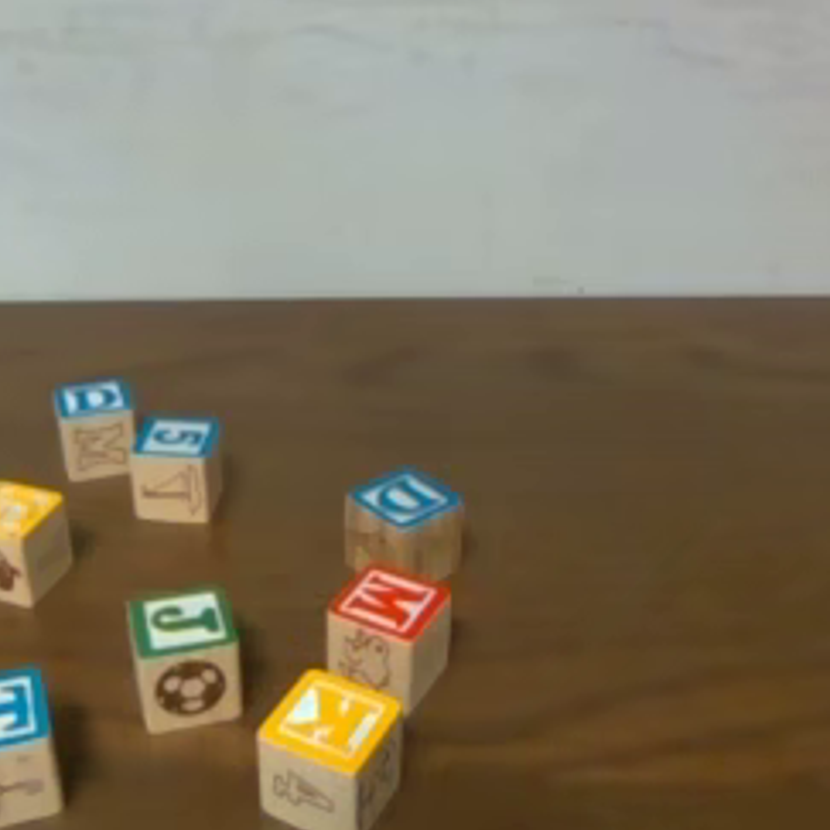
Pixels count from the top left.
Query: In standard image pixel coordinates, would the check x(the yellow block at pixel [329, 722]) < x(the cube at pixel [186, 637]) pass?
Result: no
Query: From the camera's viewpoint, on which side of the cube at pixel [186, 637] is the yellow block at pixel [329, 722] located: right or left?
Result: right
